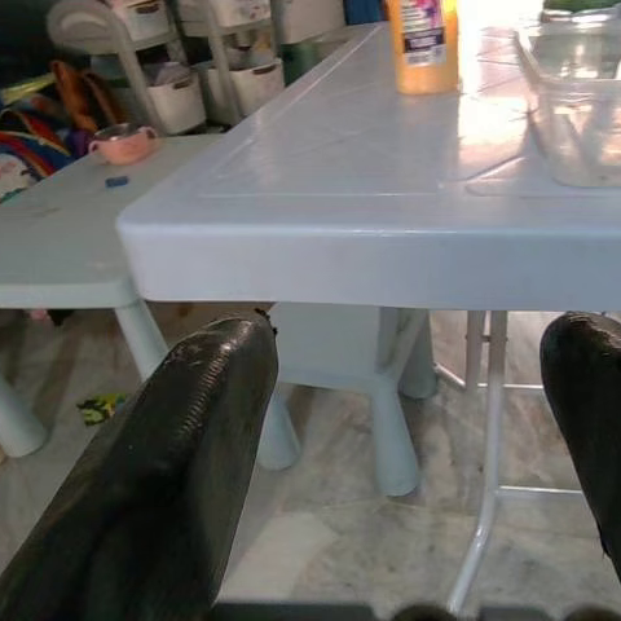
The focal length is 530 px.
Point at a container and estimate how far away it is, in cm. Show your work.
Position in the image: (423, 25)
Opposite edges: (392, 47), (457, 47)
Size in pixels = 457 - 392 = 65 px
True size ~ 5.1 cm
Distance = focal length * true size / size in pixels = 530 * 5.1 / 65 = 41.6 cm
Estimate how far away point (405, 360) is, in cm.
87.5
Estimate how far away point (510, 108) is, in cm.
37.5
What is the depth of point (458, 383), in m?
1.127
